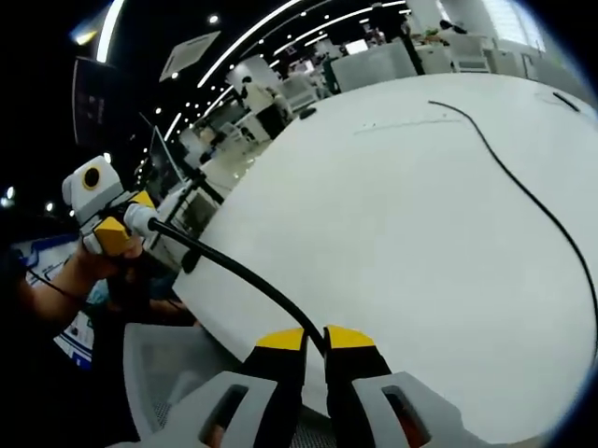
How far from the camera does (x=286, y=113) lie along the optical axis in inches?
128.46

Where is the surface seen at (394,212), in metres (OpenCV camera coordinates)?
(0.126, -0.029, 0.268)

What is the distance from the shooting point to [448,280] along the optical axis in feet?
0.563

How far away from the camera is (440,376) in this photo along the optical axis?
0.382ft

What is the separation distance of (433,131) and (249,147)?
4.707m

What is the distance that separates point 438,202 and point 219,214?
0.630 m

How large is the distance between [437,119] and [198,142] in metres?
6.214

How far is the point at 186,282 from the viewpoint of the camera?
1.552 feet

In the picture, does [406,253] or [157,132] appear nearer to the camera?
[406,253]

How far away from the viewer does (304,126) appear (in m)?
0.764

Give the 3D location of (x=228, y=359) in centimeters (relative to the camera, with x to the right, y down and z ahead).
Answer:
(-13.3, 21.4, 26.2)

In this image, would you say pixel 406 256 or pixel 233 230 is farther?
pixel 233 230

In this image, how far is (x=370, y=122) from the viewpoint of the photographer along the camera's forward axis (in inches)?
19.30

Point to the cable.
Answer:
[233, 270]

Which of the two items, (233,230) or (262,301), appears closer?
(262,301)

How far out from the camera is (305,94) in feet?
8.032

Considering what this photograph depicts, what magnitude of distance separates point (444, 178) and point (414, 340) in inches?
9.44

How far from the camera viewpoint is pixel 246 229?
458mm
